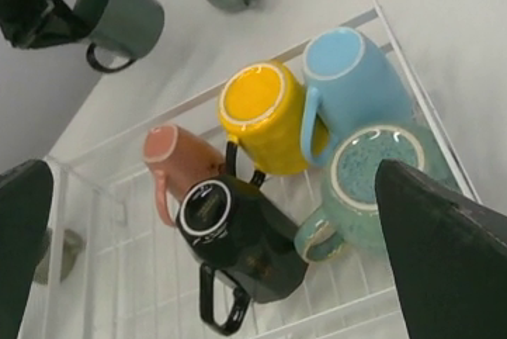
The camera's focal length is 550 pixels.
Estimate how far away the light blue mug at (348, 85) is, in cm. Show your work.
Actual size ≈ 8.3 cm
Edges: (305, 108), (391, 64)
Size in pixels = √((391 - 305)² + (108 - 64)²) = 97 px
Depth = focal length · actual size / size in pixels = 550 · 8.3 / 97 = 47.1 cm
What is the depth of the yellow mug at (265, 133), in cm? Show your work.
Actual size ≈ 10.6 cm
Edges: (254, 65), (273, 173)
Size in pixels = √((273 - 254)² + (173 - 65)²) = 110 px
Depth = focal length · actual size / size in pixels = 550 · 10.6 / 110 = 53.0 cm
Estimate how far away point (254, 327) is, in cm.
51.8
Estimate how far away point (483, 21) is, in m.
0.588
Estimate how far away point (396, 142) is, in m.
0.411
